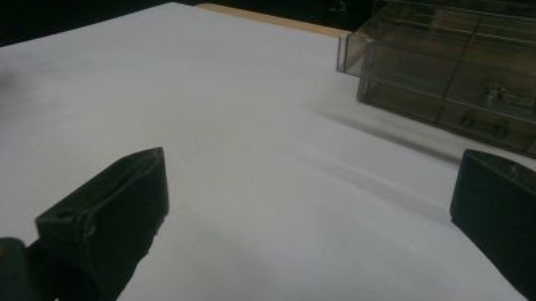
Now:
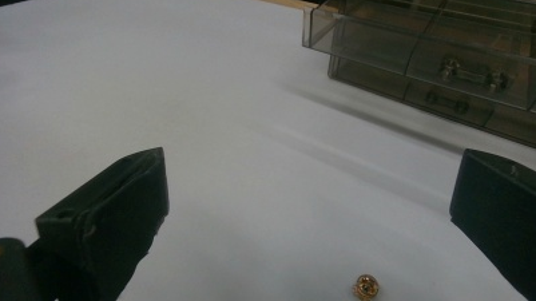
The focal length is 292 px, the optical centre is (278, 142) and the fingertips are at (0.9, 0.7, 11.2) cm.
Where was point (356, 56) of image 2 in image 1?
[386, 80]
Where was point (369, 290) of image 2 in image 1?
out of view
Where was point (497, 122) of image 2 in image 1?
out of view
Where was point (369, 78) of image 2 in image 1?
[399, 101]
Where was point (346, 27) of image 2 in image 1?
[377, 51]
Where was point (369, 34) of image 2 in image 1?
[400, 57]
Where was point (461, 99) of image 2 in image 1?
[500, 123]
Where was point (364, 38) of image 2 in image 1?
[394, 61]
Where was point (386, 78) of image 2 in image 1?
[417, 101]
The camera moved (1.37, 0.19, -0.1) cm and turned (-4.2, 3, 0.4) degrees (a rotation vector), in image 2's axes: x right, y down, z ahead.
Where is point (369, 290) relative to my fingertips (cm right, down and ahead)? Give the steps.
Same point in image 1: out of view, so can't triangulate
Depth by eye ≈ 15.4 cm
Right of the camera = (x - centre x) · depth / focal length = (369 - 278) · 15.4 / 292 = 4.8 cm
Down from the camera = (y - centre y) · depth / focal length = (290 - 142) · 15.4 / 292 = 7.8 cm
Offset = (right, down, depth) - fingertips = (4.8, 7.8, 15.4) - (0.9, 0.7, 11.2) = (3.9, 7.1, 4.2) cm
If I closed now, would that point be between the fingertips? no
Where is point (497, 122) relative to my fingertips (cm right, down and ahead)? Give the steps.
Same point in image 1: out of view, so can't triangulate
Depth by eye ≈ 24.5 cm
Right of the camera ≈ 18.6 cm
Down from the camera ≈ -1.7 cm
Offset = (right, down, depth) - fingertips = (18.6, -1.7, 24.5) - (0.9, 0.7, 11.2) = (17.7, -2.4, 13.3) cm
If I closed now, would that point be between the fingertips? no
